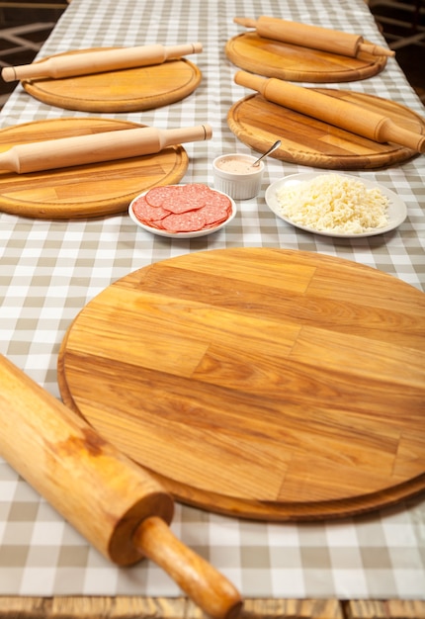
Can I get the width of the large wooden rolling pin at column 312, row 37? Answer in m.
0.05
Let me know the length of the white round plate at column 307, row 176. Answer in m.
0.25
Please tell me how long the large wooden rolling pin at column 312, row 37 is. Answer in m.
0.39
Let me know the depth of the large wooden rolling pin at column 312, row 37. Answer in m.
2.50
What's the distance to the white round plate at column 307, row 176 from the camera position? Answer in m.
1.95
